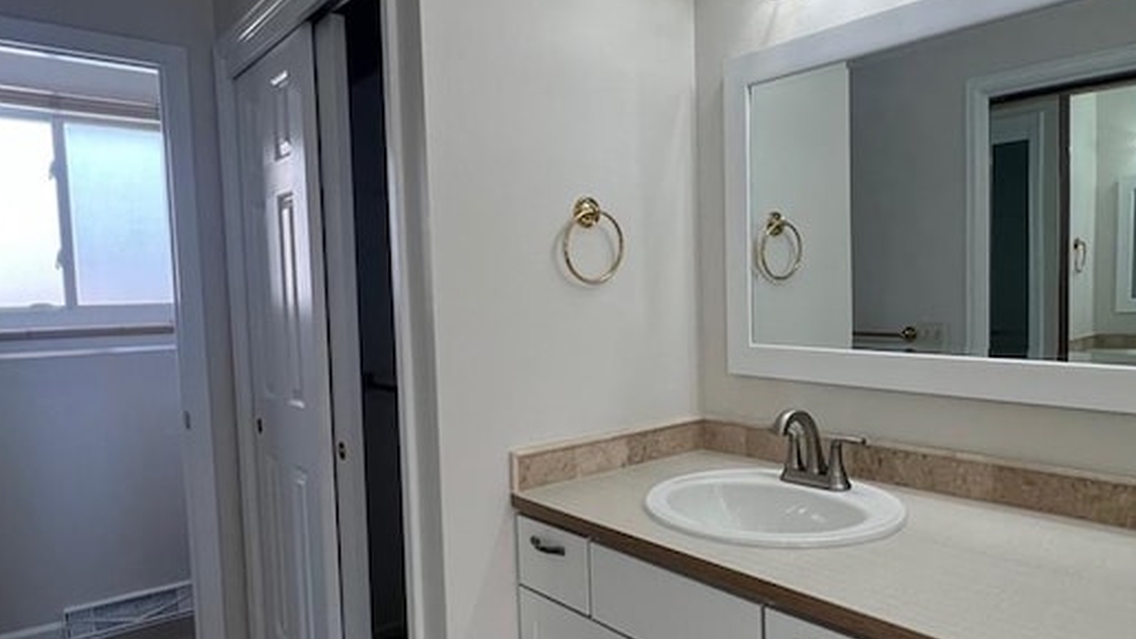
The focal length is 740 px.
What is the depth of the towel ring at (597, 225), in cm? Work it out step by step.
Endpoints: (590, 196), (590, 289)
Real size ≈ 20.6 cm
Size in pixels = 289 − 196 = 93 px
Distance = focal length × real size / size in pixels = 740 × 20.6 / 93 = 163.9 cm
